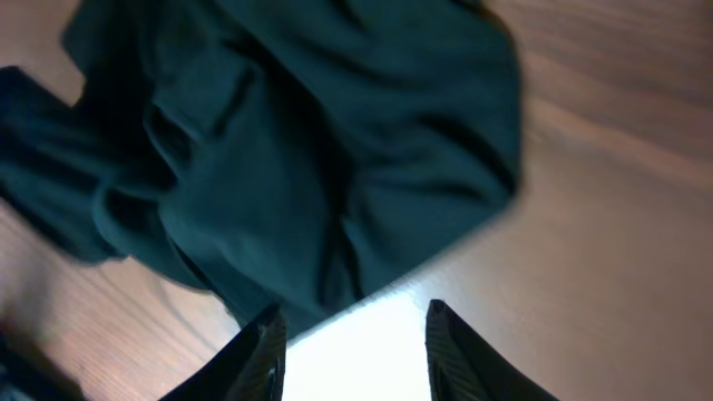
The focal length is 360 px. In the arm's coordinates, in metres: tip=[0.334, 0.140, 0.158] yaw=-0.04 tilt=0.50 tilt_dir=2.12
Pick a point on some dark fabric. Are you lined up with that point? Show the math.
Dark fabric: pixel (281, 150)
Where the gripper would land: (420, 248)
Error right in the picture ~ -0.085 m
Error up in the picture ~ 0.063 m
Picture right, in the arm's axes = (cos(yaw), sin(yaw)) = (cos(-0.04), sin(-0.04)) = (0.999, -0.040)
Picture up, in the arm's axes = (-sin(yaw), cos(yaw)) = (0.040, 0.999)
Move = error right * picture right + error up * picture up = -0.085 * (0.999, -0.040) + 0.063 * (0.040, 0.999) = (-0.082, 0.066) m
Goal = tip + move = (0.334, 0.140) + (-0.082, 0.066) = (0.252, 0.206) m
Length of the move = sqrt((-0.082)**2 + 0.066**2) = 0.105 m
Lined up (within 0.02 m)? 0.105 >= 0.02, so no
